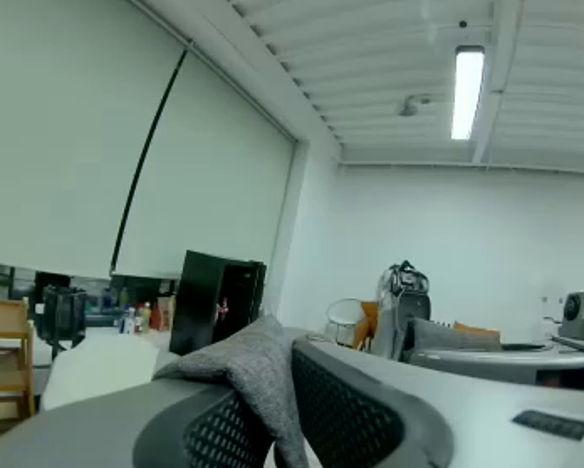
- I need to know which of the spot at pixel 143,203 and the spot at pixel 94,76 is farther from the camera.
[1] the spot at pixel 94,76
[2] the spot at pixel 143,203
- 2
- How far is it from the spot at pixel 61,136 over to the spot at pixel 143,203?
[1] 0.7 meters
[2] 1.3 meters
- 1
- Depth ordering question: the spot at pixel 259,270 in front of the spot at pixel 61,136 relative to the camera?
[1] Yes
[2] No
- 2
